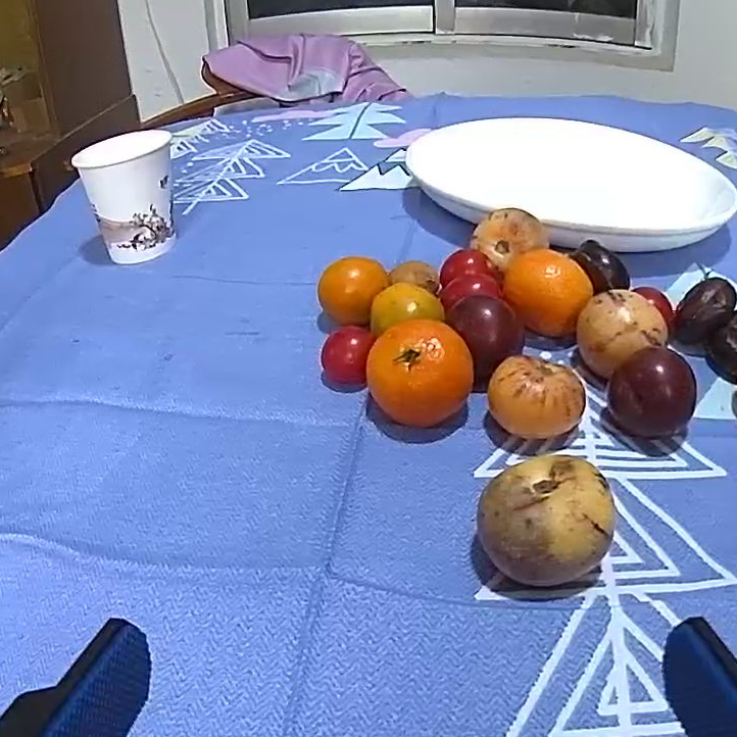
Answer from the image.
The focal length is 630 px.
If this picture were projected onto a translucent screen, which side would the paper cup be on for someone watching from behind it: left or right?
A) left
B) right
B)

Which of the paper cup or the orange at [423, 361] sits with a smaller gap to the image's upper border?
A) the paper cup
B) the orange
A)

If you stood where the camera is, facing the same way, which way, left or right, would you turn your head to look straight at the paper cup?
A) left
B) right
A)

